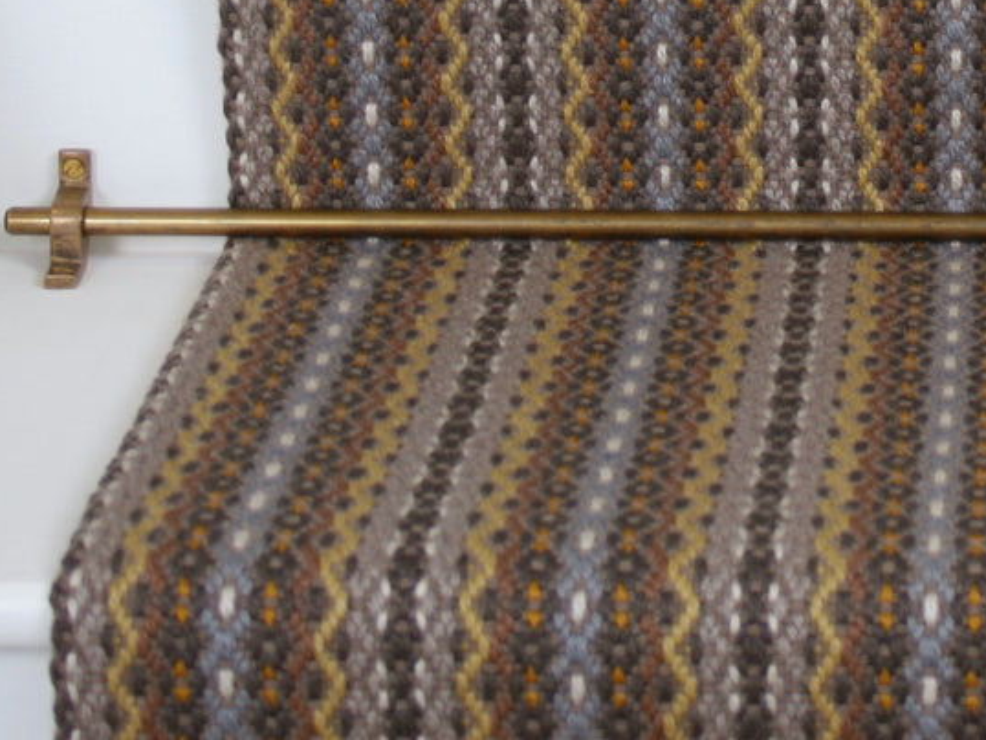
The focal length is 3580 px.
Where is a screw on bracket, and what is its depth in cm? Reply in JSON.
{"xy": [70, 218], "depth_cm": 118.1}
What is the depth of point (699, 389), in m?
1.07
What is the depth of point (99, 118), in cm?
119.8
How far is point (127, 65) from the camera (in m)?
1.19
